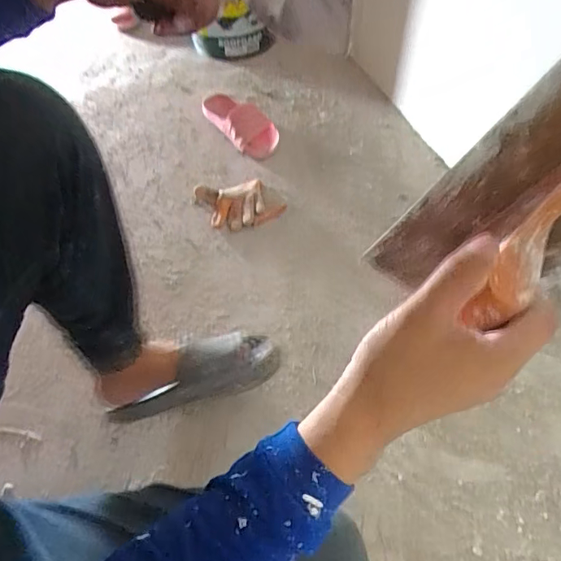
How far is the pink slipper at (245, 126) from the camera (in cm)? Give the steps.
Edge pixels: (210, 95), (270, 155)
Actual size parallel to the image plane: about 20.3 cm
Size in the image = sqrt((270 - 210)^2 + (155 - 95)^2) = 85 px
Focal length: about 480 px
Distance from the camera = focal length * actual size / size in the image = 480 * 20.3 / 85 = 114.6 cm
